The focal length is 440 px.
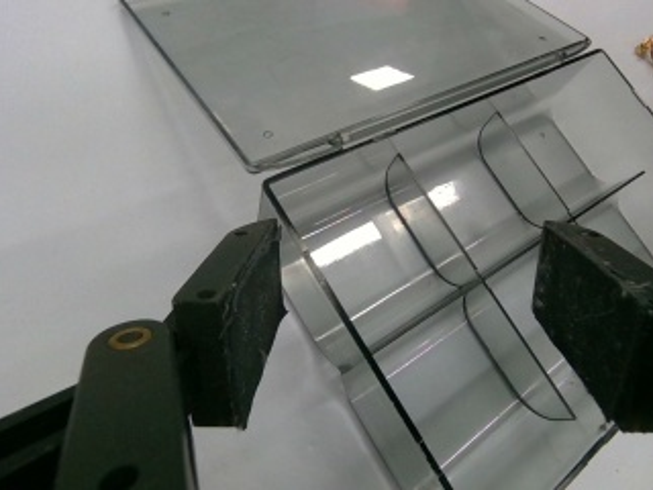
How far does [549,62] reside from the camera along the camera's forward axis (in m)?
0.185

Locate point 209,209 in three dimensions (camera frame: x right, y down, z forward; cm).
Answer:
(-4.5, -1.4, 17.6)

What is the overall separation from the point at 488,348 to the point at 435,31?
6.87 inches

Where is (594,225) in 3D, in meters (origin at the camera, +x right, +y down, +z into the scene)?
(0.137, -0.010, 0.214)

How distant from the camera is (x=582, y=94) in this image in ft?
0.701

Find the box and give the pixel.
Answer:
(505, 254)

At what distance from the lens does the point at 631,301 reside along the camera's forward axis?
0.216ft

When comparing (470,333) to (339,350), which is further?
(470,333)

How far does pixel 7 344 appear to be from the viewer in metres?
0.147

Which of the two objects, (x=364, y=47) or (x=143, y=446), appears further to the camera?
(x=364, y=47)

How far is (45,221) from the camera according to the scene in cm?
16.2

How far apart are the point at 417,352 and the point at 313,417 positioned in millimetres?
47

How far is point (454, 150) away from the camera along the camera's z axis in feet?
0.676

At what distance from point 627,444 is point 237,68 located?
9.37 inches

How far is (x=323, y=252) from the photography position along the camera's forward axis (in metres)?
0.177

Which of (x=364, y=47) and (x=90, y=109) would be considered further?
(x=364, y=47)

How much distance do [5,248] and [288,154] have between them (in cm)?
10.0

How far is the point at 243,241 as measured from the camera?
93 millimetres
